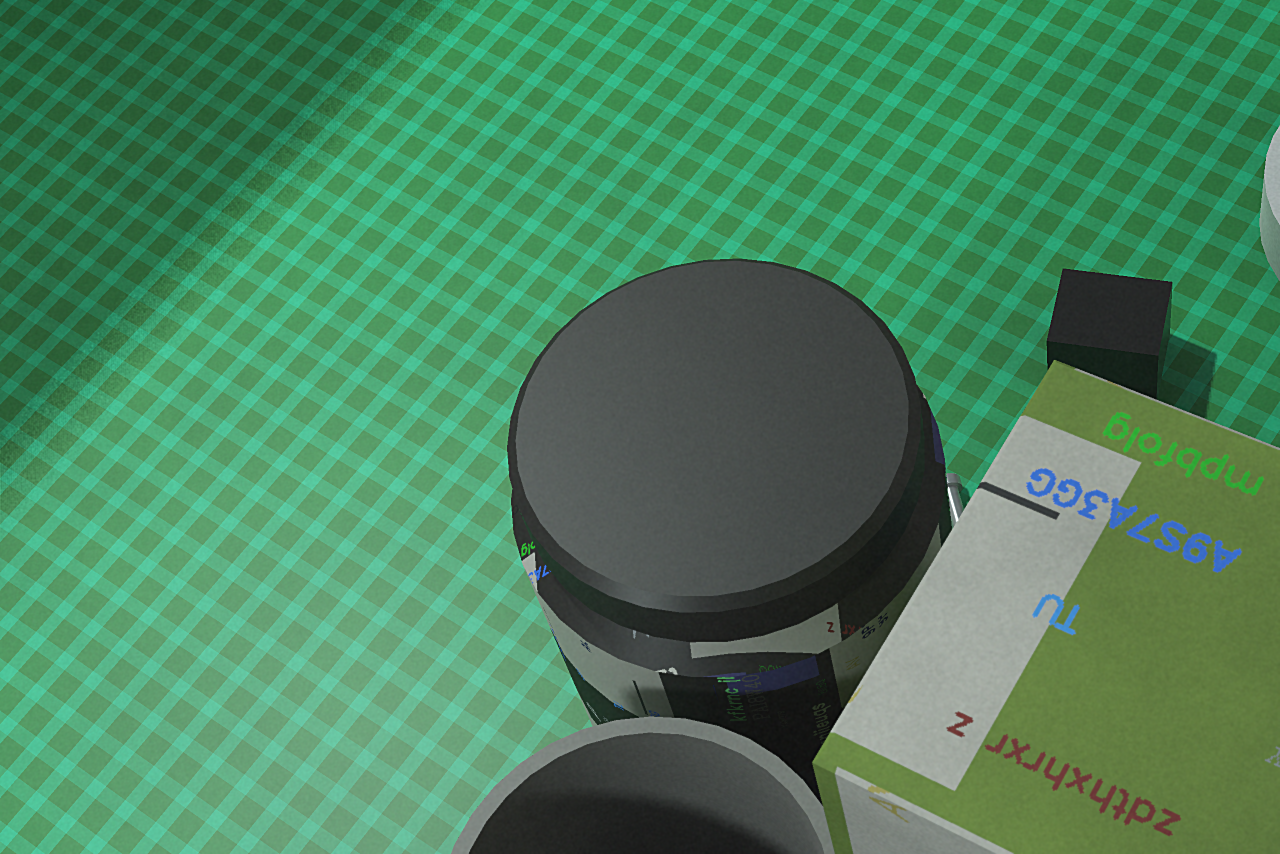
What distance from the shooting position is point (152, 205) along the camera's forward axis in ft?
2.04

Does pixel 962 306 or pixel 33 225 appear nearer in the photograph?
pixel 962 306

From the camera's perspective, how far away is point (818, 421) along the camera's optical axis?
0.39 m

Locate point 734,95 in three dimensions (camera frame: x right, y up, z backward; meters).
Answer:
(0.025, 0.089, -0.609)

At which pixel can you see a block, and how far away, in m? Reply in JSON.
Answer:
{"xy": [1112, 328], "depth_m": 0.524}

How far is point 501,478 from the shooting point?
555 mm

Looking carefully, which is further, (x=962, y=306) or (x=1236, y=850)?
(x=962, y=306)

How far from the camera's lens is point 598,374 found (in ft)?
1.33

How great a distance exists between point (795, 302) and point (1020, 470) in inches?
3.51

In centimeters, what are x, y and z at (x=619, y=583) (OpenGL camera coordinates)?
(-0.3, -2.6, -38.1)

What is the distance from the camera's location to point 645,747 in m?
0.39

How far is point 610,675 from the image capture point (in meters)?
0.41

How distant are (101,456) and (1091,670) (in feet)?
1.11

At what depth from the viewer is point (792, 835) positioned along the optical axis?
400mm

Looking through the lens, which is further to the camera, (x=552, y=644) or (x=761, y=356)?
(x=552, y=644)

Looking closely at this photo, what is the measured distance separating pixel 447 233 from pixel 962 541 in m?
0.30

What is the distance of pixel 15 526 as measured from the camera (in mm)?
572

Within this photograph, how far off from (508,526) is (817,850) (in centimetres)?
17.9
